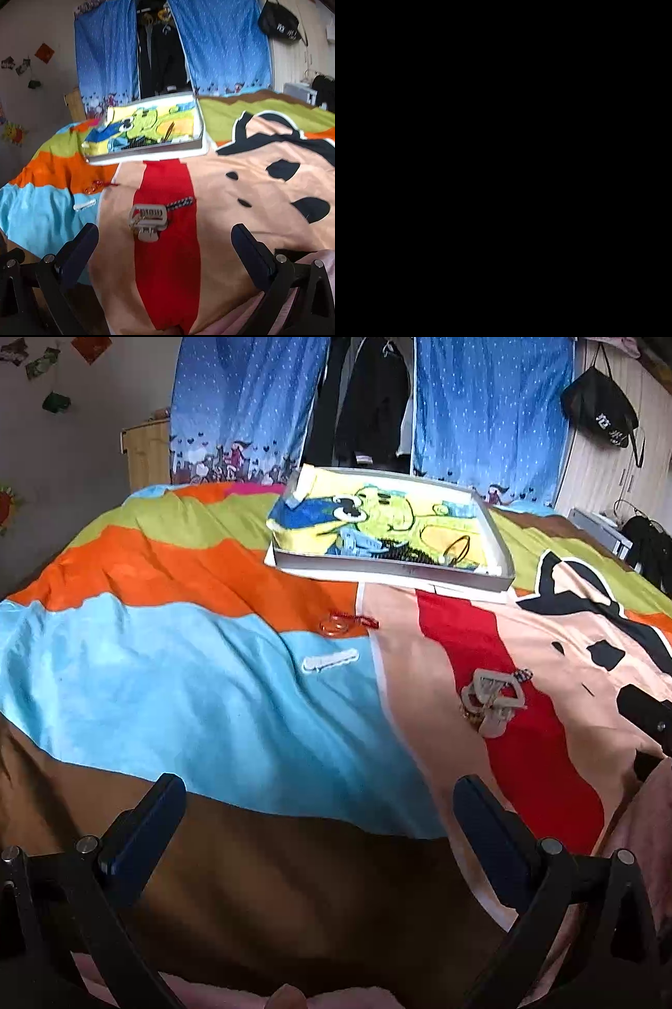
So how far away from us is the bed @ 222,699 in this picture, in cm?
about 22.5 centimeters
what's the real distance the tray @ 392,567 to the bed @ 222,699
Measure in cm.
about 28.3 centimeters
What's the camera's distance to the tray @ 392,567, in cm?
about 39.7 centimeters
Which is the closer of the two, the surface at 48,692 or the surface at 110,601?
the surface at 48,692
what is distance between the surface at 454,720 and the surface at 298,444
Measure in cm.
about 119.0 centimeters
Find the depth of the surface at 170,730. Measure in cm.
about 19.2 centimeters
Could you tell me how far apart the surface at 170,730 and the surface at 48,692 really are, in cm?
about 15.0 centimeters
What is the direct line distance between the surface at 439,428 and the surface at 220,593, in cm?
about 111.5 centimeters
